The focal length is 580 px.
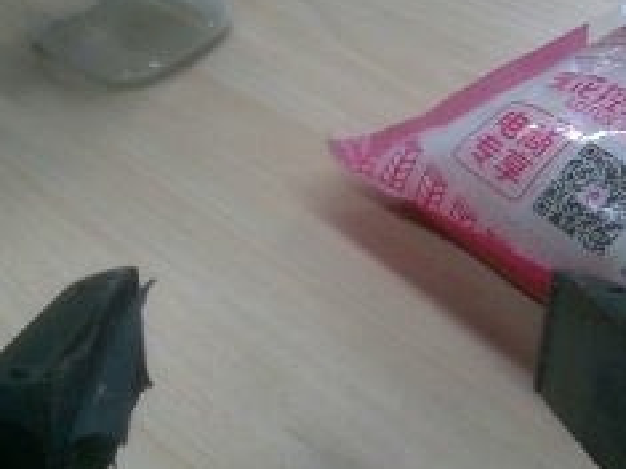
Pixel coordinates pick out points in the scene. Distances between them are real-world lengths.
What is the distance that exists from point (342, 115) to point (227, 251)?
0.248ft

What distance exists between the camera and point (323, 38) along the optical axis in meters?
0.26

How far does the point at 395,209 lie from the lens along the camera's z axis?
198 mm

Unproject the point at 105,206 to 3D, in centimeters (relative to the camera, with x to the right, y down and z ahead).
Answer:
(-7.1, -1.0, 19.5)

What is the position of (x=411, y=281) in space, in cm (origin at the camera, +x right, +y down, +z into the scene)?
(3.0, 1.5, 18.0)

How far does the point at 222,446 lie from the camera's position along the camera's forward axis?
5.79 inches

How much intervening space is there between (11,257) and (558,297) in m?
0.16

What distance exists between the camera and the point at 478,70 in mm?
245

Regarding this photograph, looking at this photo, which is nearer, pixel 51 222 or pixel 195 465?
pixel 195 465

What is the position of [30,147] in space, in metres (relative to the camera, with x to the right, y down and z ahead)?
(-0.105, -0.032, 0.211)

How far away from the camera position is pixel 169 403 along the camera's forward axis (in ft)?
0.50

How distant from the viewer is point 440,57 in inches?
9.82

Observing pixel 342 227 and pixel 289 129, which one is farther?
pixel 289 129

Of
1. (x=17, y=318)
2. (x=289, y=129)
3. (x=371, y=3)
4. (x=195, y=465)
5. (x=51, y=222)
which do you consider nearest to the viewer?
(x=195, y=465)

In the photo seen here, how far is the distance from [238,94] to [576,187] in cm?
14.0

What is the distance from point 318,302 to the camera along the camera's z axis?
0.572 ft

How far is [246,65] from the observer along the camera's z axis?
0.798ft

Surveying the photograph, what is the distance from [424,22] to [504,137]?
0.448 feet

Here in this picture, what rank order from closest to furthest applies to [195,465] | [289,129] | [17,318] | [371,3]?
[195,465], [17,318], [289,129], [371,3]

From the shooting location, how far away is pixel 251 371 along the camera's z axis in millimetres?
160

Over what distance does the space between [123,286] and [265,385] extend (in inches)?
3.15

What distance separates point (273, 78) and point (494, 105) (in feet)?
0.36
